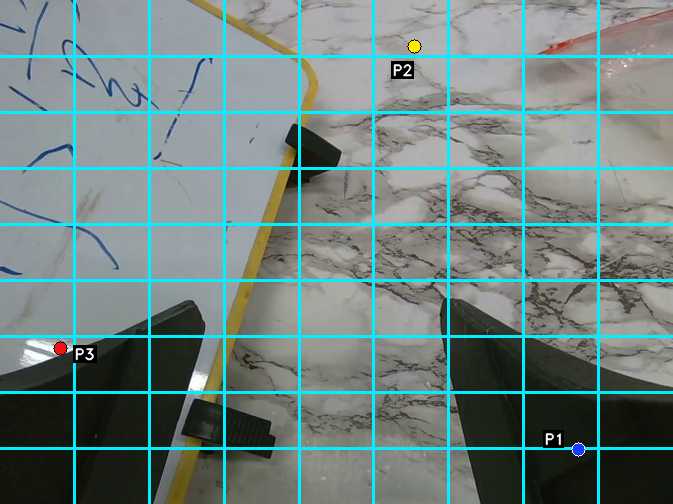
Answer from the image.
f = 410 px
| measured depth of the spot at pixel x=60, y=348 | 14.8 cm. |
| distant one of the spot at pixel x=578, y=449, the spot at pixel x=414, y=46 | The spot at pixel x=414, y=46. |
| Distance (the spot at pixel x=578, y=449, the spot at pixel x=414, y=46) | 30.8 cm. |
